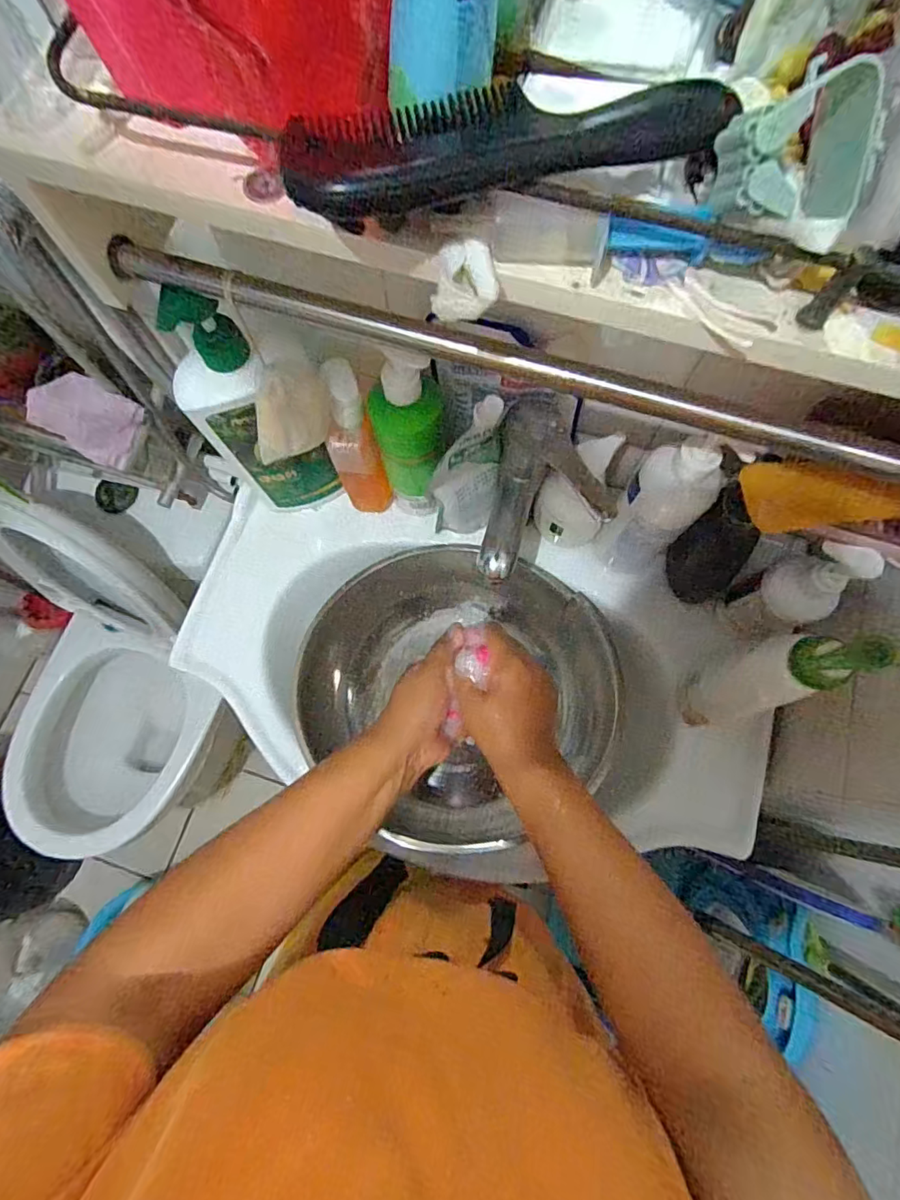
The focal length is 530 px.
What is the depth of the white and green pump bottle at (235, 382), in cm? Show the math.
Opposite edges: (161, 286), (321, 502)
True size ≈ 24.1 cm
Size in pixels = √((321 − 161)² + (502 − 286)²) = 269 px
Depth = focal length × true size / size in pixels = 530 × 24.1 / 269 = 47.5 cm
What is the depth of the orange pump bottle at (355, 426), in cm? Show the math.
Opposite edges: (326, 361), (373, 513)
True size ≈ 15.4 cm
Size in pixels = √((373 − 326)² + (513 − 361)²) = 159 px
Depth = focal length × true size / size in pixels = 530 × 15.4 / 159 = 51.3 cm
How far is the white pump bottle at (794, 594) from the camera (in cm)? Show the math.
Opposite edges: (725, 622), (882, 556)
True size ≈ 14.5 cm
Size in pixels = √((882 − 725)² + (622 − 556)²) = 170 px
Depth = focal length × true size / size in pixels = 530 × 14.5 / 170 = 45.2 cm
